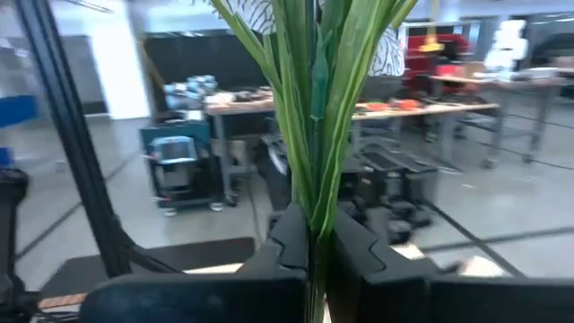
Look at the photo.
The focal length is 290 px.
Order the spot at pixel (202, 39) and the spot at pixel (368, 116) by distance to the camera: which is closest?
the spot at pixel (368, 116)

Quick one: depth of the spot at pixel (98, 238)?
roughly 1.8 ft

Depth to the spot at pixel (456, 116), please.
roughly 11.8 ft

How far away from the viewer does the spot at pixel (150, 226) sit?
roughly 8.4 ft

